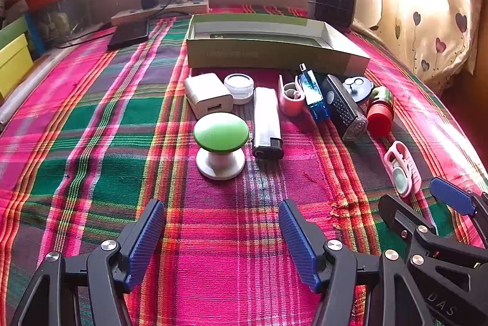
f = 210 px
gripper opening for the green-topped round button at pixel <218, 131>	0.033 m
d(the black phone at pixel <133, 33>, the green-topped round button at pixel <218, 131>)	0.332 m
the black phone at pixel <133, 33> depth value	0.326 m
